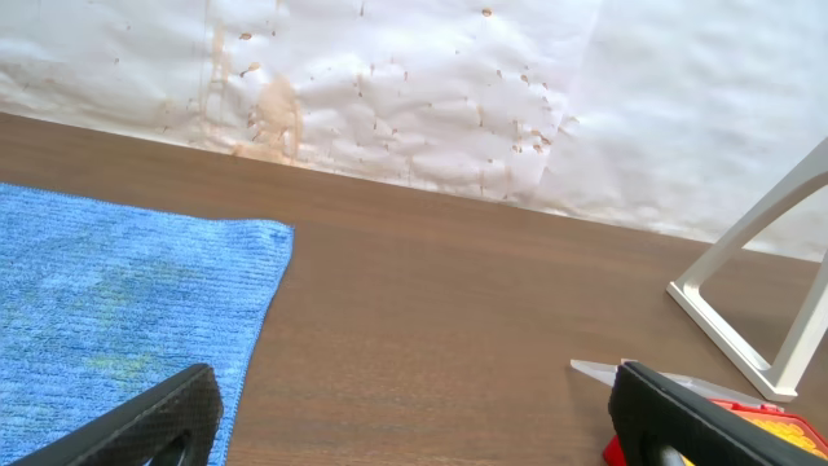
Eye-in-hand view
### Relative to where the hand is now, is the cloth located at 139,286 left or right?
left

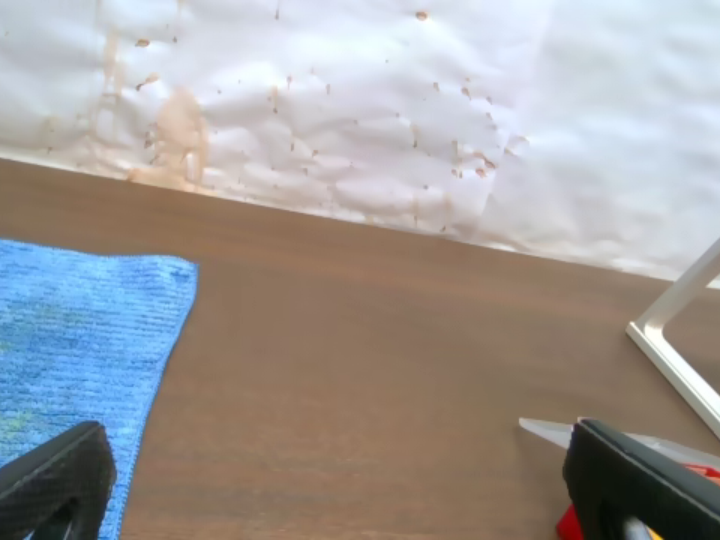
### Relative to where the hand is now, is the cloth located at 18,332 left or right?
left

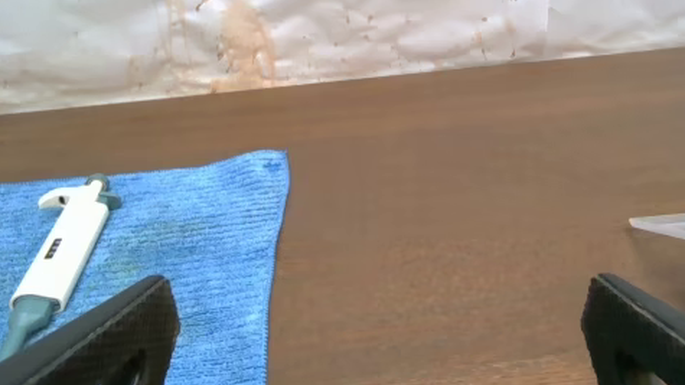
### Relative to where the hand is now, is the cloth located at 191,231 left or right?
left

